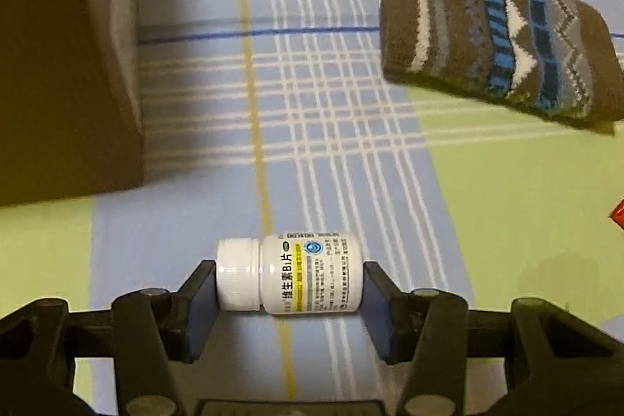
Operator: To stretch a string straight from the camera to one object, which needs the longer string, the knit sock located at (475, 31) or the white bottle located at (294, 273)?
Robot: the knit sock
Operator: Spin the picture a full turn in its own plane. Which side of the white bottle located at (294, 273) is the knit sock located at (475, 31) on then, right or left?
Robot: right
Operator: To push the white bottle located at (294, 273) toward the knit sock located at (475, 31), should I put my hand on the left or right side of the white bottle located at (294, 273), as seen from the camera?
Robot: left
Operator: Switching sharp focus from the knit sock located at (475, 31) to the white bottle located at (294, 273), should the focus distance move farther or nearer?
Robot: nearer
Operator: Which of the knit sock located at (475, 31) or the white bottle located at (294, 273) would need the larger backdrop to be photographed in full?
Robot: the knit sock
